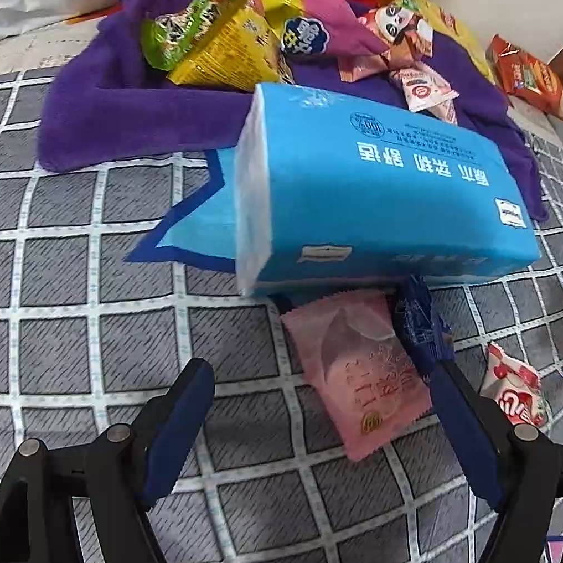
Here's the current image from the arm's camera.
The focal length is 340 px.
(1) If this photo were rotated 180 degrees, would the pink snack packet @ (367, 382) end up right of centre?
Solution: no
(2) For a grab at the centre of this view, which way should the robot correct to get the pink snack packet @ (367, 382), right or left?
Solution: right
